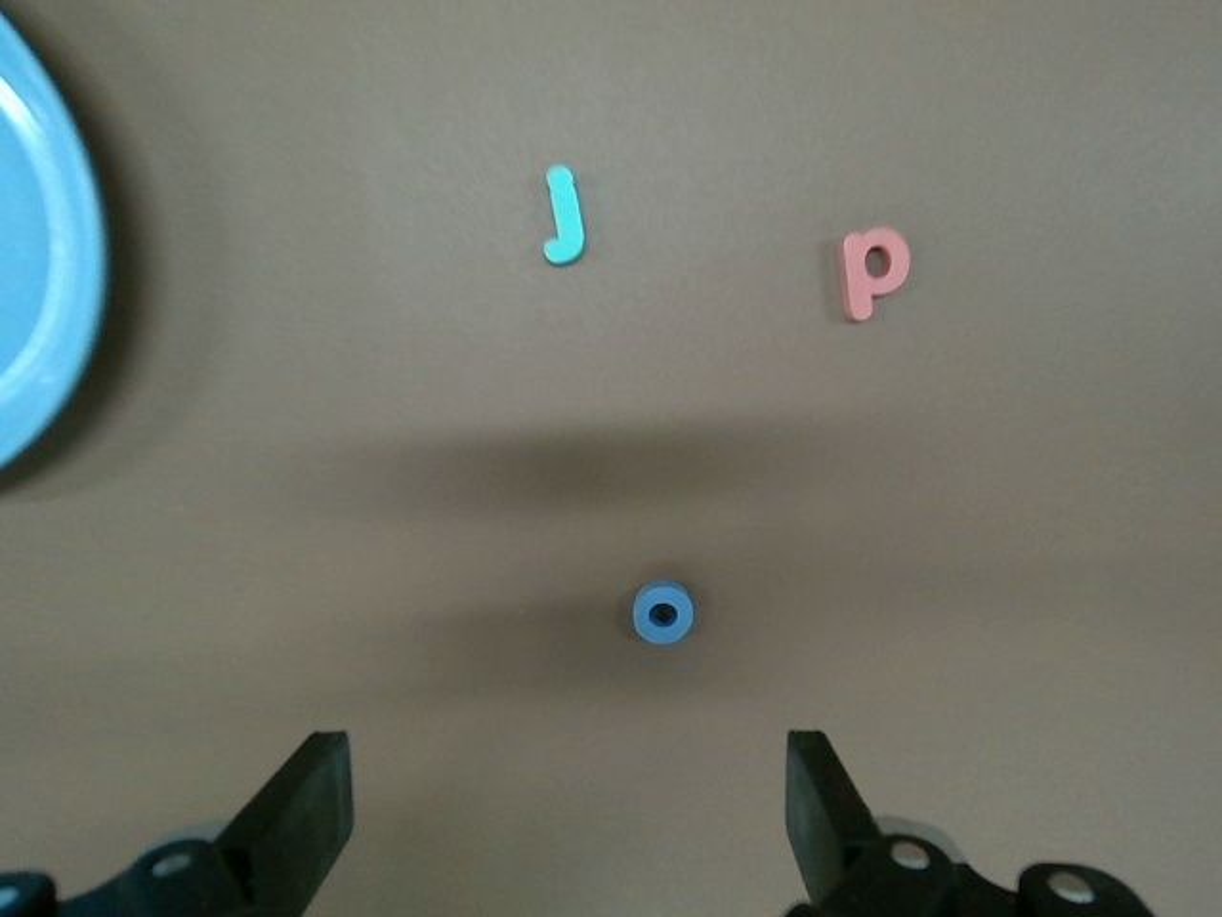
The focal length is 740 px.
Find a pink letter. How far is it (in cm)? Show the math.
Location: (860, 285)
Endpoints: (843, 276), (908, 273)
Size in the image = √((908 - 843)² + (276 - 273)²) = 65 px
Actual size ≈ 2.5 cm
Depth = focal length × actual size / size in the image = 740 × 2.5 / 65 = 28.5 cm
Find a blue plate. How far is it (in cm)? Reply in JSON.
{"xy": [52, 239], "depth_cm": 25.3}
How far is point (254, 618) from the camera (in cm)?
29.5
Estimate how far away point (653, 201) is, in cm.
27.6
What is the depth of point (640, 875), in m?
0.330
